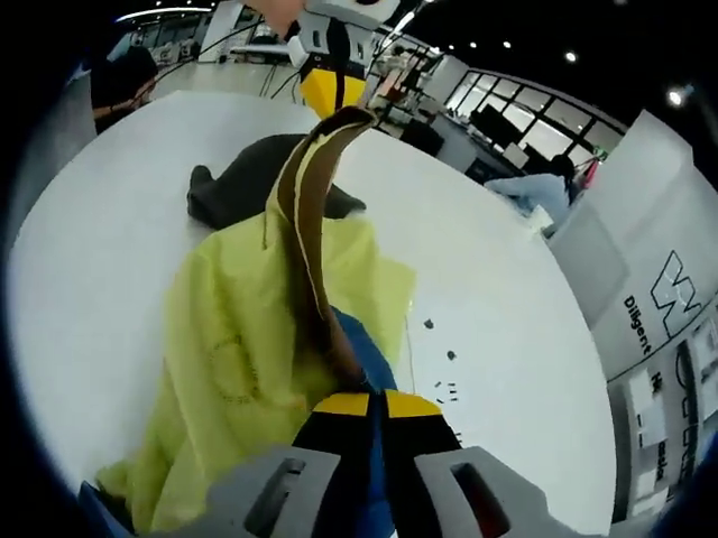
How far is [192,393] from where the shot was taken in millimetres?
87

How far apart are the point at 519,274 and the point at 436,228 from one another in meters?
0.186

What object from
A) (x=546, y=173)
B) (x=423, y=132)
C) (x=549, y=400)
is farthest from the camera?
(x=423, y=132)

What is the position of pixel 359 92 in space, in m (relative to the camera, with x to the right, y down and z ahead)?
(-0.011, -0.157, 0.151)

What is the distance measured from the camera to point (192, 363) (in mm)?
96

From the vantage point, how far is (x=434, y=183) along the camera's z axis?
0.401 meters

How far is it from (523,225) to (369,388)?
0.677 m

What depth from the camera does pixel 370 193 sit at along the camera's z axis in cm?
27.5

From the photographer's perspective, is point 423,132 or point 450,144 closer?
point 450,144

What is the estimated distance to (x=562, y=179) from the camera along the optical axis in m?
1.205

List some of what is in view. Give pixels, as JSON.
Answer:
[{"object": "wall panel", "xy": [673, 294]}]

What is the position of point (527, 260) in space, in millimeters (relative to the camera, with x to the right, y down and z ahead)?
(322, -42, 416)

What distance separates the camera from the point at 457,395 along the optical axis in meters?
0.163

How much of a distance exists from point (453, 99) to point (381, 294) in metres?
6.228

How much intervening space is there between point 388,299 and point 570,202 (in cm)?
209.4

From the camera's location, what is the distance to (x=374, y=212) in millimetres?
253

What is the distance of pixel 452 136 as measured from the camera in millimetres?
1870
